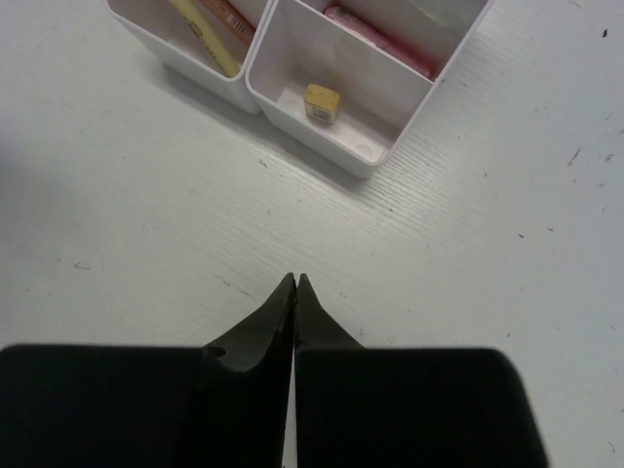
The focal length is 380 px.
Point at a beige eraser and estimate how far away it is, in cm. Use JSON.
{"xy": [322, 101], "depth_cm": 24.7}
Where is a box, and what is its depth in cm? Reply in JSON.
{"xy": [299, 49], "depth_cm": 24.1}
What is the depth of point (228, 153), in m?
0.288
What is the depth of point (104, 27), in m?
0.291
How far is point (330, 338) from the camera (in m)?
0.085
